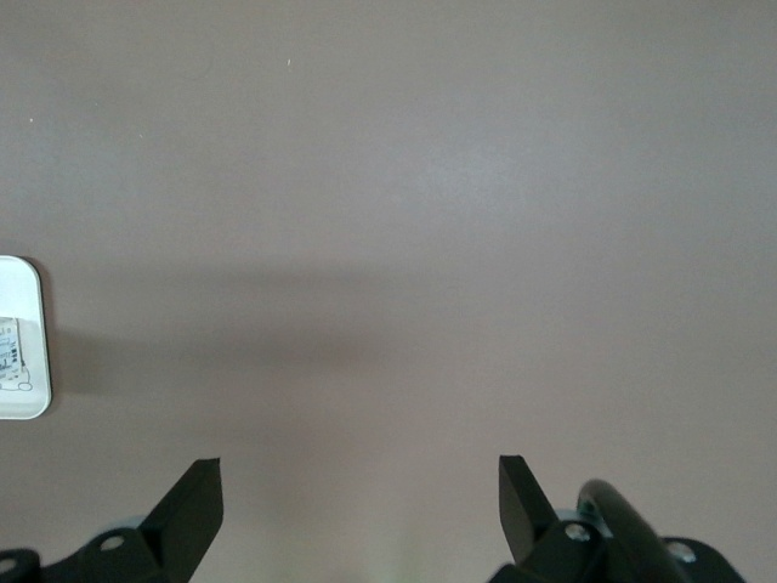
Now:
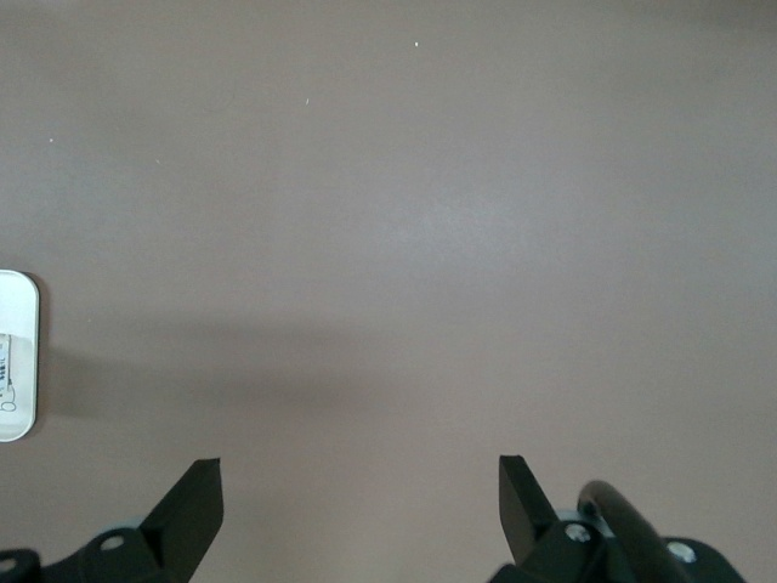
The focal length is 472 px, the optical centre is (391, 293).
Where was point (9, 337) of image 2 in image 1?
[16, 320]
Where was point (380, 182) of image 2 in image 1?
[370, 145]
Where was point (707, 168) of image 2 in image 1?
[722, 109]
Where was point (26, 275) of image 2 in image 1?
[23, 259]
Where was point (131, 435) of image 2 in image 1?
[143, 409]
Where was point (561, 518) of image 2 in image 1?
on the gripper
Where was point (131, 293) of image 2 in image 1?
[129, 272]
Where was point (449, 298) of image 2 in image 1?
[447, 262]
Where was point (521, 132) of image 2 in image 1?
[518, 82]
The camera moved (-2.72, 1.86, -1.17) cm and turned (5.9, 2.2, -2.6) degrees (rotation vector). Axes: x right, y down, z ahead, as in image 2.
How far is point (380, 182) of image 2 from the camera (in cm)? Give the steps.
Match in image 1: (370, 145)
Lens distortion: small
With the camera's turn undone = (370, 145) rotated by (-5.9, -2.2, 2.6) degrees = (358, 195)
Parallax in x = 358 - 380 = -22 px
Pixels from centre = 358 - 391 = -33 px
Depth = (focal length * move right - pixels from centre * move ahead) / parallax = (472 * (-2.72) - (-33) * (-1.17)) / (-22) = (-1283.84 - 38.61) / (-22) = -1322.45 / (-22) = 60.1 cm
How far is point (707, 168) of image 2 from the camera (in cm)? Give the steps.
Match in image 1: (722, 109)
Lens distortion: small
With the camera's turn undone = (722, 109) rotated by (-5.9, -2.2, 2.6) degrees = (692, 181)
Parallax in x = 692 - 707 = -15 px
Pixels from centre = 692 - 391 = 301 px
Depth = (focal length * move right - pixels from centre * move ahead) / parallax = (472 * (-2.72) - 301 * (-1.17)) / (-15) = (-1283.84 - (-352.17)) / (-15) = -931.67 / (-15) = 62.1 cm
